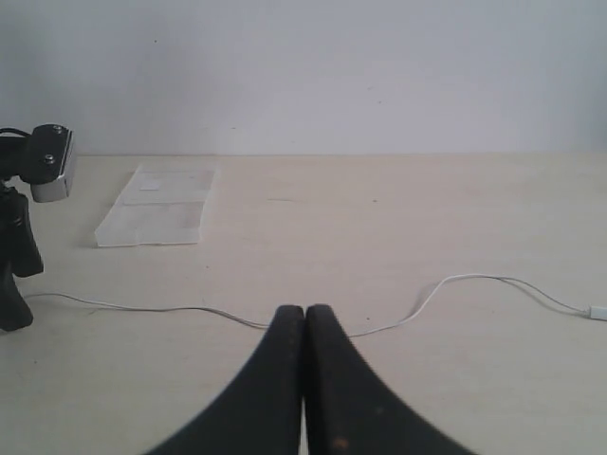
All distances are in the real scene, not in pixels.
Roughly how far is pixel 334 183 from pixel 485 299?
26.7 cm

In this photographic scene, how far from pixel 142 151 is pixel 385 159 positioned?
374mm

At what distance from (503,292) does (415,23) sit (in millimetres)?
363

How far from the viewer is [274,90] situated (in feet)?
2.182

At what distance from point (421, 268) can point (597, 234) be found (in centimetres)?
21.7

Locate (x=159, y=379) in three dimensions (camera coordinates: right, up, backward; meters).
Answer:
(-0.107, -0.129, -0.356)

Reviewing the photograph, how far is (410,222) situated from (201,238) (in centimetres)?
24.1

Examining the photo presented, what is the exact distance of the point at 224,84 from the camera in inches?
26.13

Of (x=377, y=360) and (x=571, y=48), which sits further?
(x=571, y=48)

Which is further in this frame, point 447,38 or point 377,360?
point 447,38

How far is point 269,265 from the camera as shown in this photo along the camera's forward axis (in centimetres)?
47.6

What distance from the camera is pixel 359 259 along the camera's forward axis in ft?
1.595

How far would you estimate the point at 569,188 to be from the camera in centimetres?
62.0

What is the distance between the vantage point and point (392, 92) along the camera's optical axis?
25.99 inches

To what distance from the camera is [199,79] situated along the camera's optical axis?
0.661m

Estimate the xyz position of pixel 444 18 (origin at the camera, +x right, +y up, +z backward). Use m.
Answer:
(0.183, 0.246, -0.604)

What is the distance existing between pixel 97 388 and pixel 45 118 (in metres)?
0.500

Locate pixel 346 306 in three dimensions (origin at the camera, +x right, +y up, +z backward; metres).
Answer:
(0.041, -0.088, -0.424)

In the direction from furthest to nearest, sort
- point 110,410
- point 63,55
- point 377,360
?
point 63,55 > point 377,360 > point 110,410

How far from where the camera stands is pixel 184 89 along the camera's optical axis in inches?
26.38

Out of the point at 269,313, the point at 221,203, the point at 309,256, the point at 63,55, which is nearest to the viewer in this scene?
the point at 269,313

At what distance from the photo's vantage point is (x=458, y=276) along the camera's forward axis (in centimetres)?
46.0

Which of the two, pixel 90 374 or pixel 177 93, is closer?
pixel 90 374
